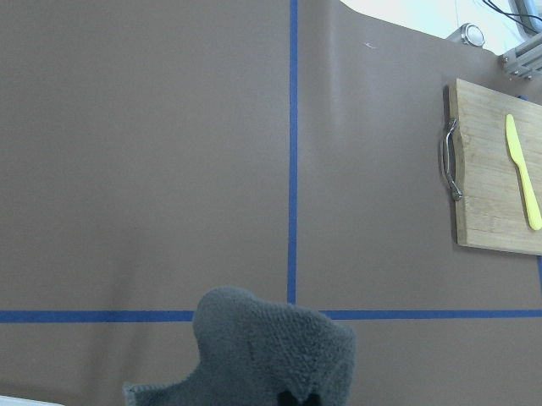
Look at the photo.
does the camera sit more than 67 cm from pixel <67, 327>
(Y/N)
N.
distance from camera to pixel <365, 385>, in centimetres? Round it.
~43 cm.
How far back from the lens is pixel <402, 386>, in centimetres? Round it.
~45 cm.
closest to cam between pixel <439, 90> and pixel <257, 14>?
Pixel <257, 14>.
